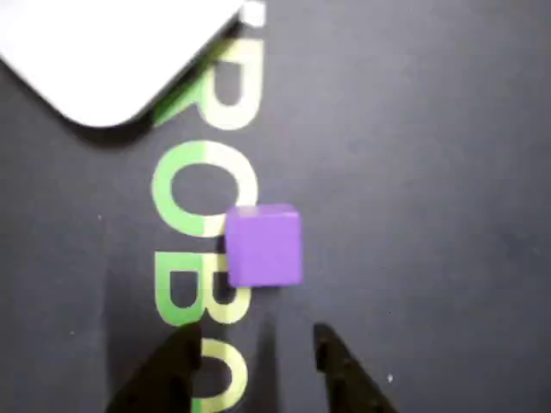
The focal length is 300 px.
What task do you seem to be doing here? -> Picking up the purple block
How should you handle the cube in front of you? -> Line up with two opposite flat sides and close on them evenly and gently.
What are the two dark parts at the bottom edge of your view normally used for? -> Gripping objects
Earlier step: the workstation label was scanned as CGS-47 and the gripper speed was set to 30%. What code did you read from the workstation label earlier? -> The workstation label was scanned as CGS-47.
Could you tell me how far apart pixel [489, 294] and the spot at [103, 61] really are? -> 0.154 meters
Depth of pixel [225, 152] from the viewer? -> 0.099 meters
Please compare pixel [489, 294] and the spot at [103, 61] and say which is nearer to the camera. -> the spot at [103, 61]
